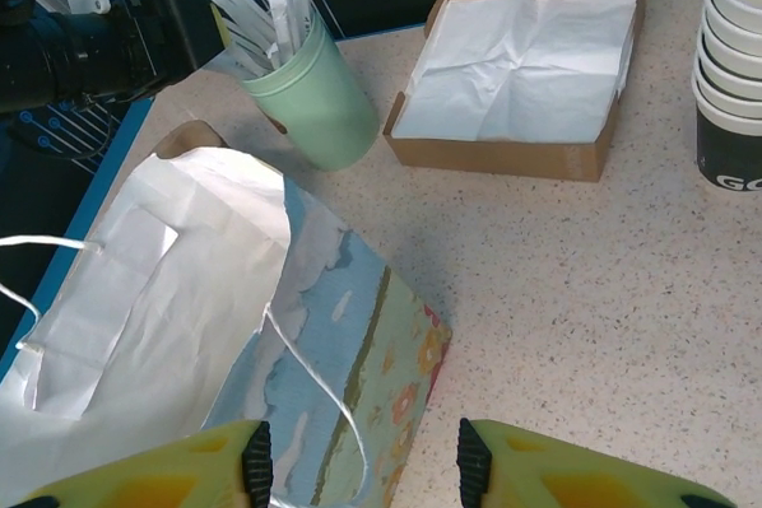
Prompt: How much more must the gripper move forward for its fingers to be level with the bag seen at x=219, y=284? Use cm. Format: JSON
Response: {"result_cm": 25.9}

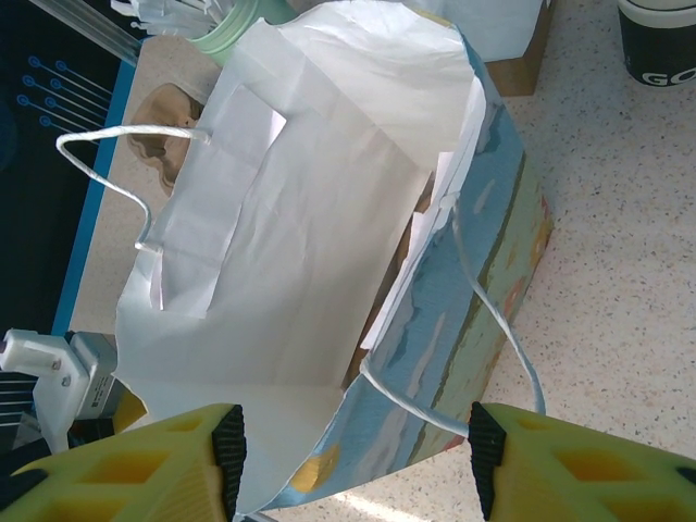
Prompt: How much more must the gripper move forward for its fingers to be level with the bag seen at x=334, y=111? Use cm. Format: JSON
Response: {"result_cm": 22.9}

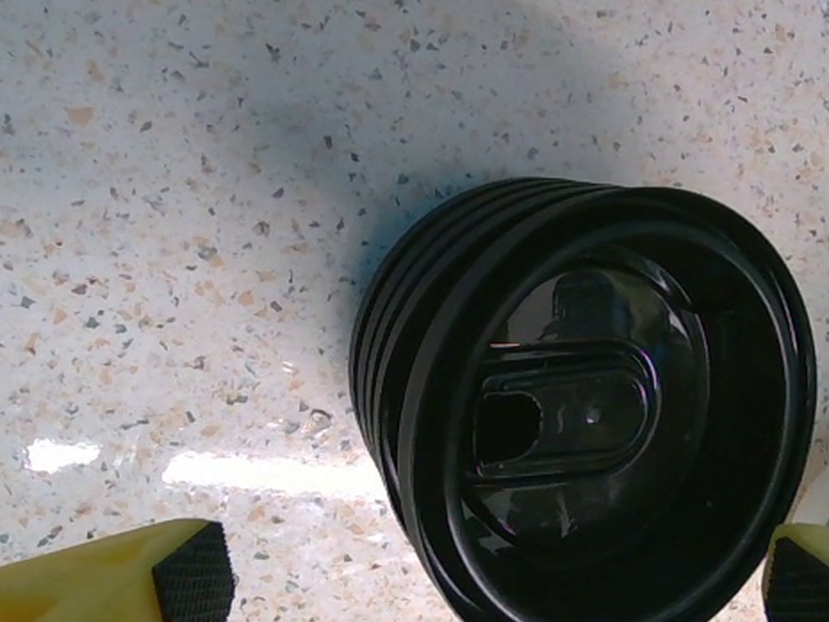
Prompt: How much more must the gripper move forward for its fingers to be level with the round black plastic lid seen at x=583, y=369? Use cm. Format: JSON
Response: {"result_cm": 5.4}

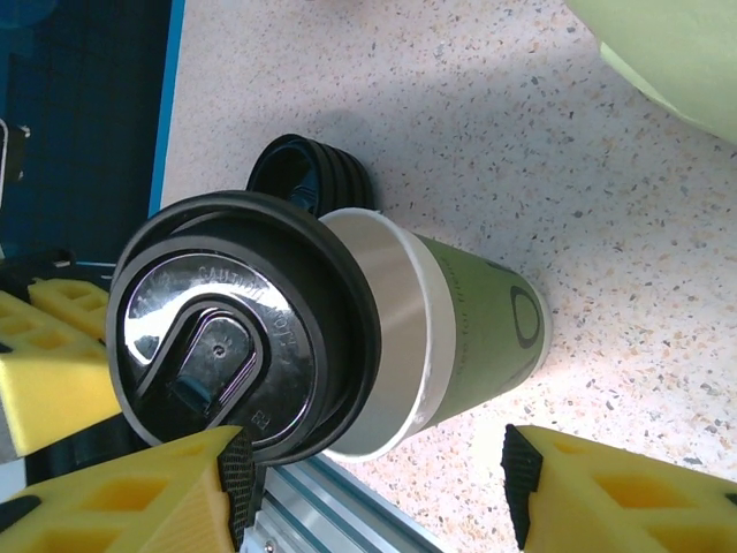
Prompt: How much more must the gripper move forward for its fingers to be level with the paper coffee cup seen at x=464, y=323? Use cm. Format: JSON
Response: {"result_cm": 5.5}

